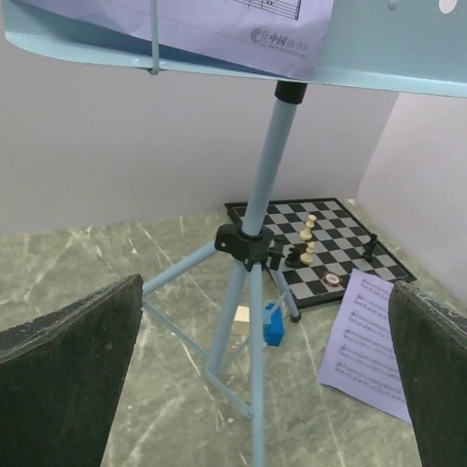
Is my end effector aligned on the sheet at (264, 34) inside 0.039 m?
(1) No
(2) Yes
Answer: 2
In which direction and by how much should the end effector translate sideways to align with the stand at (244, 239)?
(1) 0.033 m right
(2) 0.033 m left
Answer: 2
the depth at the sheet at (264, 34)?
(1) 0.073 m
(2) 0.227 m
(3) 0.129 m
Answer: 2
